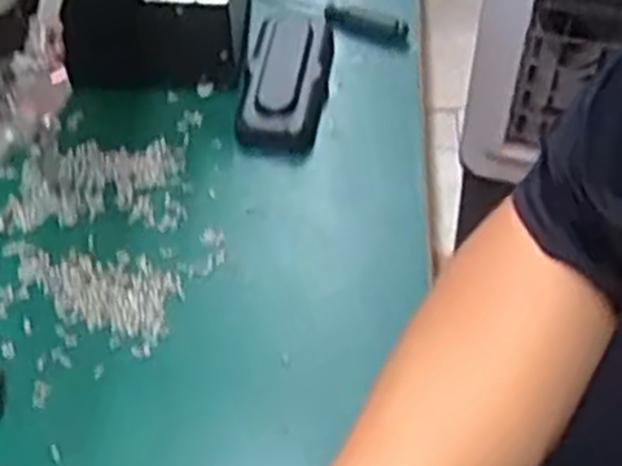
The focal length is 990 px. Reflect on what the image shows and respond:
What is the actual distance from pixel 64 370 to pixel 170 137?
0.166m

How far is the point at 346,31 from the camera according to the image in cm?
66.8

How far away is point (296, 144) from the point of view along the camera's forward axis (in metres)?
0.612

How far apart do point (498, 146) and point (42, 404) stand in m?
0.585

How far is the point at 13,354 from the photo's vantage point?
0.538 m

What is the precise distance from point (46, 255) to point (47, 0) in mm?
223

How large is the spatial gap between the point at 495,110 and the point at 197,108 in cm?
40.0

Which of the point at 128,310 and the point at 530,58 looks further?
the point at 530,58

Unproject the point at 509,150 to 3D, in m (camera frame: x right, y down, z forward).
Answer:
(0.197, -0.082, 0.984)

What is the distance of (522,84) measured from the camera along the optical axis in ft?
2.993

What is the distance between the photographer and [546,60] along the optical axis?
0.917 metres

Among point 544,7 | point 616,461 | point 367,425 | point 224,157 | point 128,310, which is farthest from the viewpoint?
point 544,7

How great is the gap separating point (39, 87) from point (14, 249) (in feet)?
0.703

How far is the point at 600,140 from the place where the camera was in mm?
426

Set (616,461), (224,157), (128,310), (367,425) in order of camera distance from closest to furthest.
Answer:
(616,461) → (367,425) → (128,310) → (224,157)

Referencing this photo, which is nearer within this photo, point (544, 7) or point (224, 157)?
point (224, 157)

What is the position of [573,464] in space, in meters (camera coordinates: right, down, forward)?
(0.106, 0.093, 0.409)

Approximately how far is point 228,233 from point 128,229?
61 mm

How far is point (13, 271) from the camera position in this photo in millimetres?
572

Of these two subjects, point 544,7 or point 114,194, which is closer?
point 114,194

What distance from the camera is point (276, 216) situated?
1.935ft

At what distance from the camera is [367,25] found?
2.194 ft

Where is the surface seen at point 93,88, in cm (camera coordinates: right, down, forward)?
(-14.4, -9.6, 64.5)
